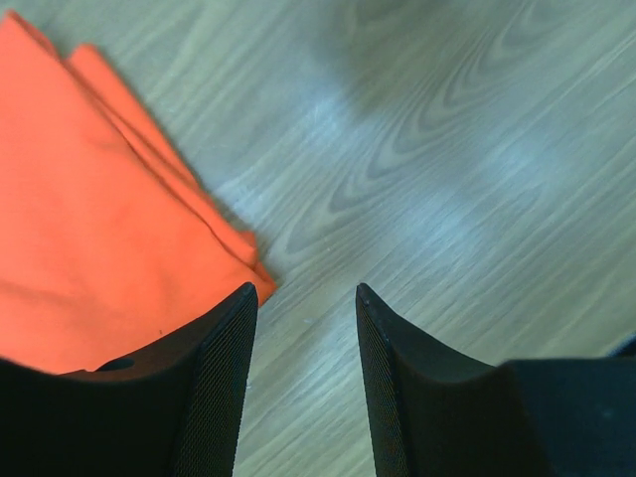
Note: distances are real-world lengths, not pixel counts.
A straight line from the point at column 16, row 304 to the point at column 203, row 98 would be 15.3 centimeters long.
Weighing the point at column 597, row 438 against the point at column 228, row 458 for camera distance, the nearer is the point at column 597, row 438.
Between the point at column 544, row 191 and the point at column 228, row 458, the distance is 22.2 centimeters.
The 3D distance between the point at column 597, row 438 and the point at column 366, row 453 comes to 25.5 centimeters.
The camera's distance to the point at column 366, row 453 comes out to 25.2 centimeters.
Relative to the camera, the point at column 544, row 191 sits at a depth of 23.2 centimeters.
